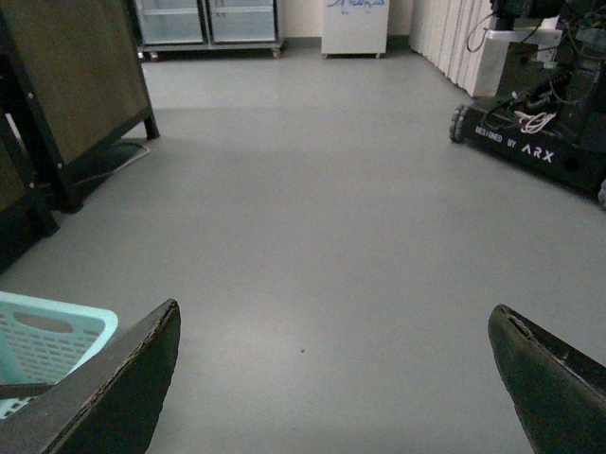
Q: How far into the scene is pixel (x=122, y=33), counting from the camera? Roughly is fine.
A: 137 centimetres.
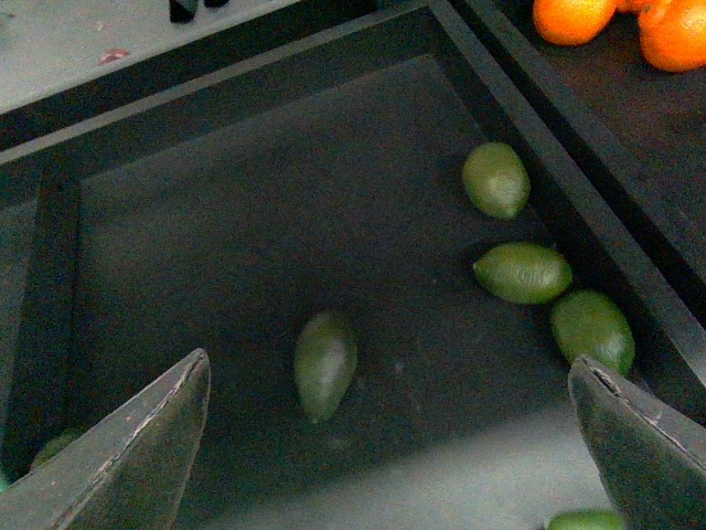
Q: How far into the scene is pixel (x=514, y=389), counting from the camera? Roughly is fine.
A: 38 centimetres.
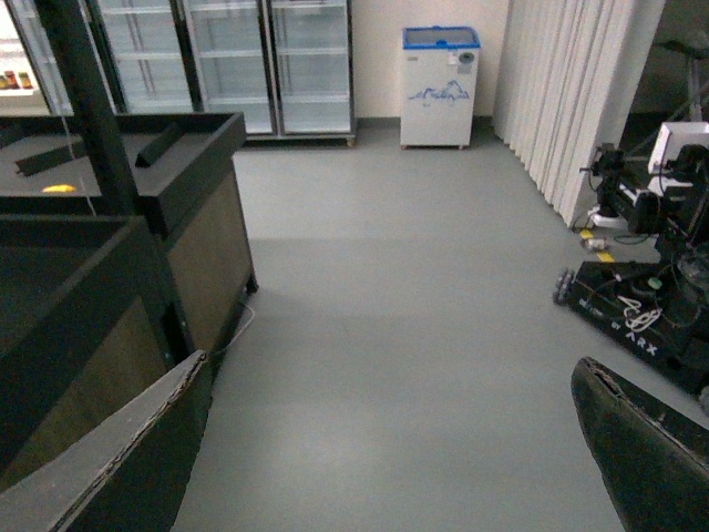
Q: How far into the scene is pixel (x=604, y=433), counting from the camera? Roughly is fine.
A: 9 centimetres.
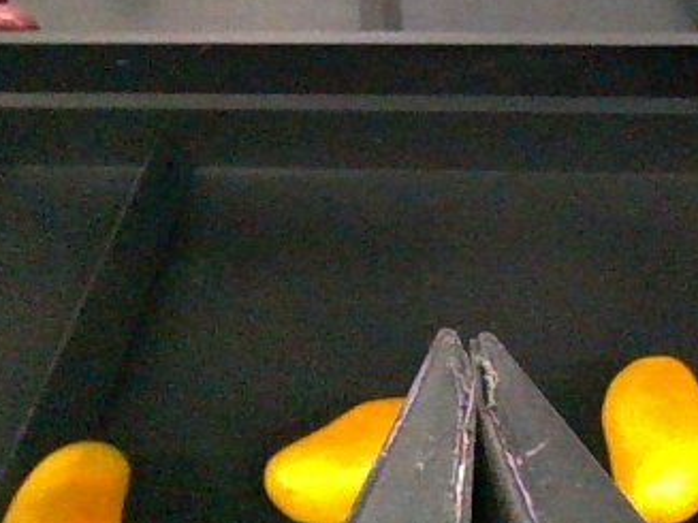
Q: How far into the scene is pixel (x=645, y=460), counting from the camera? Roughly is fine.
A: 51 centimetres.
